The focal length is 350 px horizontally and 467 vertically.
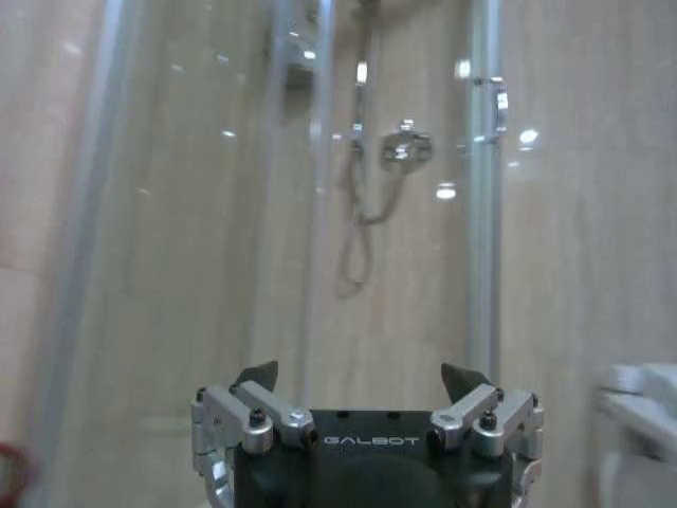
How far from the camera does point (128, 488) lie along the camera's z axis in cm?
55.9

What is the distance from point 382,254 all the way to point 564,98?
833 millimetres

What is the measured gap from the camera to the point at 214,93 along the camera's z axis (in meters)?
0.67

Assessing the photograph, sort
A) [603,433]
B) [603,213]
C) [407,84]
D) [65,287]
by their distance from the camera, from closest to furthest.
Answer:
[65,287], [603,433], [603,213], [407,84]

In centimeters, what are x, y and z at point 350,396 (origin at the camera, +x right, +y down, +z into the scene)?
(1.8, 37.6, 127.7)

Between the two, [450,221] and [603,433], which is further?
[450,221]

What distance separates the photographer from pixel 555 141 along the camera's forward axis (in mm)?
1313

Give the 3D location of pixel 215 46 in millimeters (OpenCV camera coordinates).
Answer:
(-261, -320, 683)

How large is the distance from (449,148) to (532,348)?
0.64 m

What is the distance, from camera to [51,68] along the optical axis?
0.60 meters

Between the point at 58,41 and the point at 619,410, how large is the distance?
1418 millimetres

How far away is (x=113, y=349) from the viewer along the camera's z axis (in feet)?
1.99

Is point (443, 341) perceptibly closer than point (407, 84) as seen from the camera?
Yes

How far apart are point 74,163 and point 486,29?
55.73 inches

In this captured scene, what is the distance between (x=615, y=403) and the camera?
0.94 metres

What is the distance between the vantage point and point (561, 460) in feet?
3.74

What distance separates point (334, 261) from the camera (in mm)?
1377

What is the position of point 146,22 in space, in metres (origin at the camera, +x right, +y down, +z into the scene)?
(-0.429, -0.383, 0.734)

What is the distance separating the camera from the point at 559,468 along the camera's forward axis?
3.729ft

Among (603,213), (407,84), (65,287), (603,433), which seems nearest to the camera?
(65,287)

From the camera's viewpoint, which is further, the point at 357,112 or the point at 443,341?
the point at 357,112

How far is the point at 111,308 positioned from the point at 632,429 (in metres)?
1.22

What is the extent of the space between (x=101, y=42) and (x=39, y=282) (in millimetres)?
376
